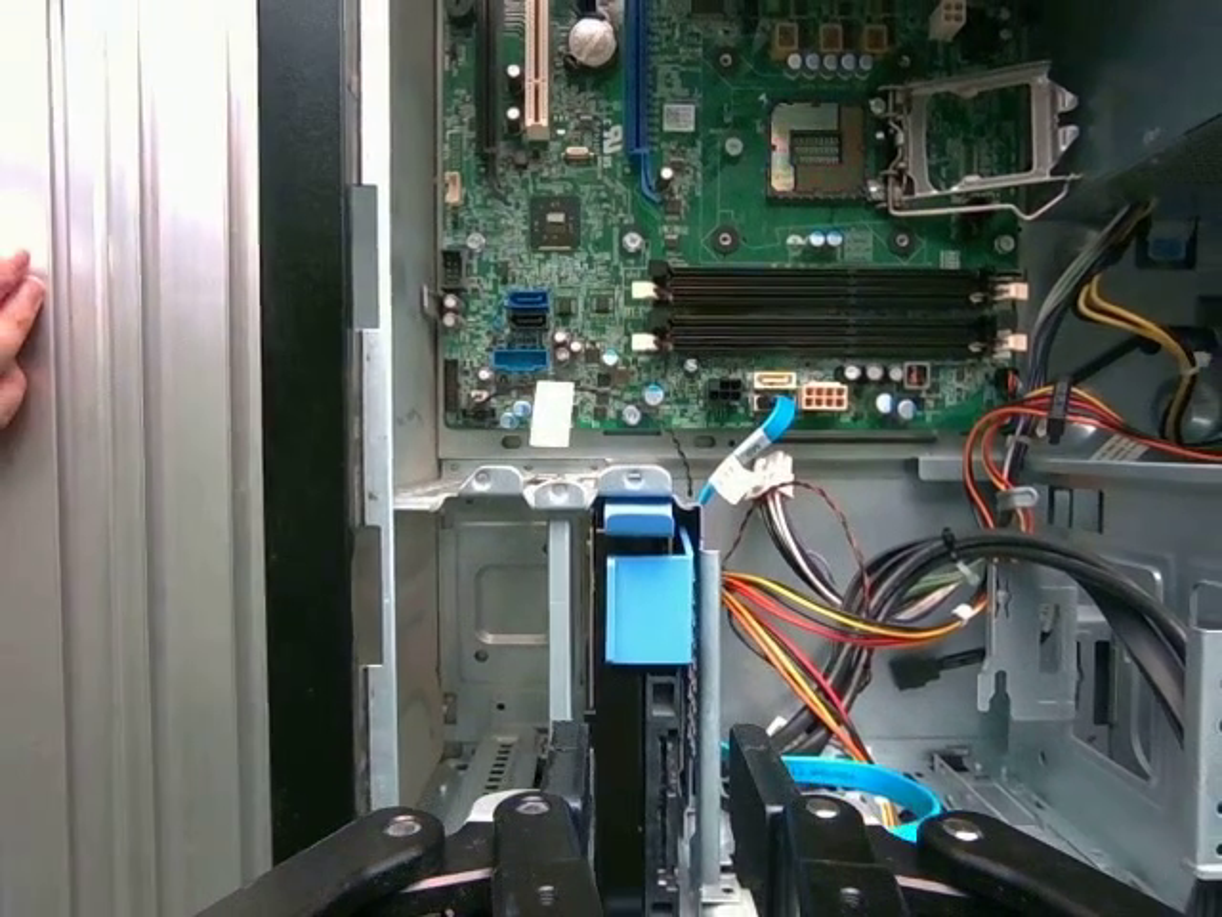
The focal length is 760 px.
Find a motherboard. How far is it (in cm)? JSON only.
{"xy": [718, 209], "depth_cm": 31.5}
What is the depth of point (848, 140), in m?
0.31
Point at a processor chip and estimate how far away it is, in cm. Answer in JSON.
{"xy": [816, 163], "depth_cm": 31.4}
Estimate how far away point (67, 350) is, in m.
0.34
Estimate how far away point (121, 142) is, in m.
0.33
